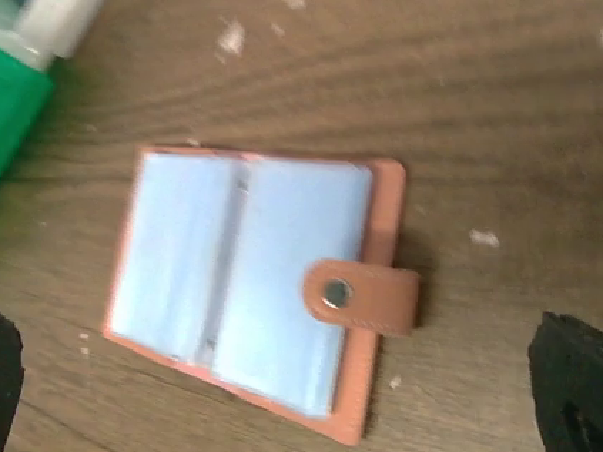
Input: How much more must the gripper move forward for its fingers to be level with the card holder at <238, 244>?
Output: 0.133 meters.
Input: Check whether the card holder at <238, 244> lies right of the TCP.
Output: No
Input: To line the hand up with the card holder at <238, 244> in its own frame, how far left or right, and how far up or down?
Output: Left: 0.016 meters / down: 0.071 meters.
